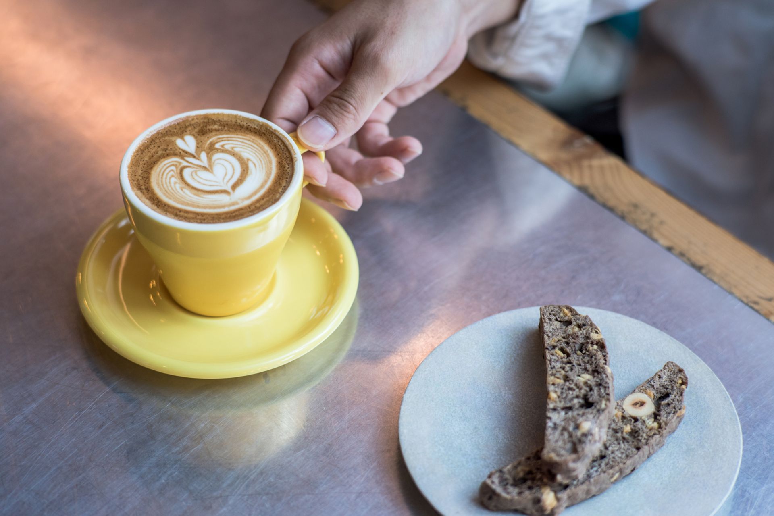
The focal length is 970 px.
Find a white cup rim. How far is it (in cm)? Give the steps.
Pixel: (211, 225)
Edge pixels: (120, 182), (302, 172)
Apparent span = sqrt((302 - 120)^2 + (182 - 172)^2) = 182 px
Actual span ≈ 8.8 cm
Depth = focal length * actual span / apparent span = 970 * 8.8 / 182 = 46.9 cm
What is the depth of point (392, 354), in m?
0.528
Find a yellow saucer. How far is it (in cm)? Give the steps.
Pixel: (228, 338)
Edge pixels: (82, 310), (354, 294)
Apparent span = sqrt((354 - 82)^2 + (310 - 294)^2) = 272 px
Actual span ≈ 14.6 cm
Depth = focal length * actual span / apparent span = 970 * 14.6 / 272 = 52.1 cm
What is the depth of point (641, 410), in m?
0.470
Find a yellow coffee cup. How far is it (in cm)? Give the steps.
Pixel: (217, 247)
Edge pixels: (158, 267), (323, 159)
Apparent span = sqrt((323 - 158)^2 + (267 - 159)^2) = 197 px
Actual span ≈ 9.8 cm
Depth = focal length * actual span / apparent span = 970 * 9.8 / 197 = 48.3 cm
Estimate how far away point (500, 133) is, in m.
0.667
